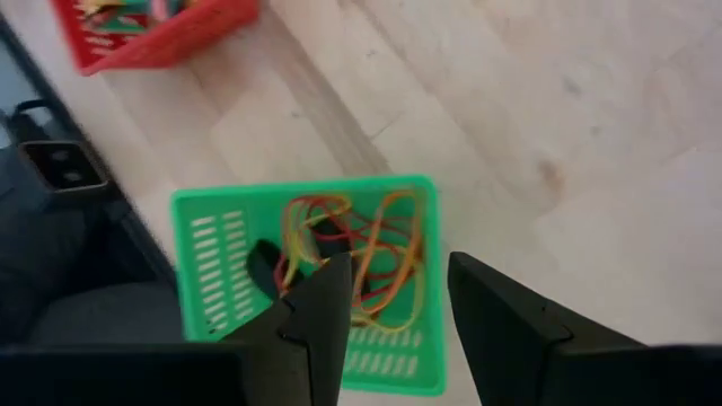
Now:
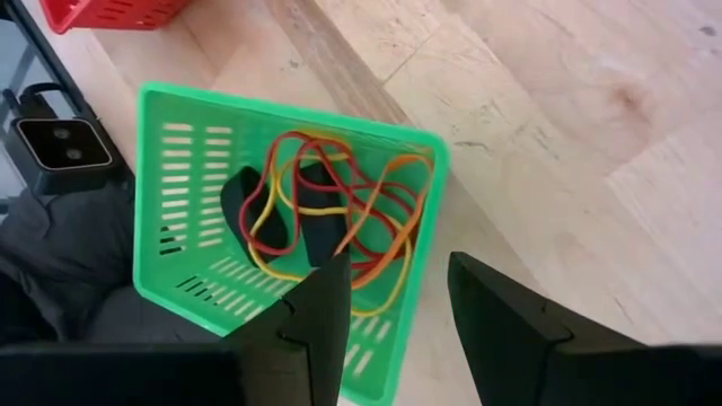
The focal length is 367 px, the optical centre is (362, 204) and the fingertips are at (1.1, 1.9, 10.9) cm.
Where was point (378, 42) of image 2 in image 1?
[369, 107]
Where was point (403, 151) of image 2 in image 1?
[393, 191]
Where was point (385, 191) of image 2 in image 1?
[384, 225]
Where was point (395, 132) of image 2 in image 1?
[385, 180]
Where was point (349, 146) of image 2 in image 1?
[347, 198]
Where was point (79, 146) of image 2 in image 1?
[76, 168]
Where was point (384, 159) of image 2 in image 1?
[379, 201]
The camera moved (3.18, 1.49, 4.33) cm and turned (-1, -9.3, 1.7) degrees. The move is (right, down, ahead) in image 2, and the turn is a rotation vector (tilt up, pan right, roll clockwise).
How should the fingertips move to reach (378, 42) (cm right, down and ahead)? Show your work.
Match in image 1: (369, 107)
Lens distortion: small
With the camera's turn undone = (369, 107) rotated by (1, 9.3, -1.7) degrees = (426, 97)
Shift in y = 97 − 42 = 55 px
Pixels from centre = 97 − 204 = -107 px
Depth = (focal length × move down − pixels from centre × move ahead) / shift = (367 × 1.49 − (-107) × 4.33) / 55 = (546.83 − (-463.31)) / 55 = 1010.14 / 55 = 18.4 cm
Right of the camera = (x − centre x) × depth / focal length = (378 − 362) × 18.4 / 367 = 0.8 cm
Down from the camera = (y − centre y) × depth / focal length = (42 − 204) × 18.4 / 367 = -8.1 cm
From the fingertips = (right, down, depth) − fingertips = (0.8, -8.1, 18.4) − (1.1, 1.9, 10.9) = (-0.3, -10.0, 7.5) cm
Between the fingers? no
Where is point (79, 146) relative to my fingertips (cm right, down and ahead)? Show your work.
Match in image 1: (76, 168)
Lens distortion: small
With the camera's turn undone = (76, 168) rotated by (1, 9.3, -1.7) degrees = (160, 172)
Shift in x = 160 − 79 = 81 px
Pixels from centre = 160 − 362 = -202 px
Depth = (focal length × move right − pixels from centre × move ahead) / shift = (367 × 3.18 − (-202) × 4.33) / 81 = (1167.06 − (-874.66)) / 81 = 2041.72 / 81 = 25.2 cm
Right of the camera ≈ -19.7 cm
Down from the camera ≈ -4.1 cm
From the fingertips = (right, down, depth) − fingertips = (-19.7, -4.1, 25.2) − (1.1, 1.9, 10.9) = (-20.8, -6.0, 14.3) cm
Between the fingers? no
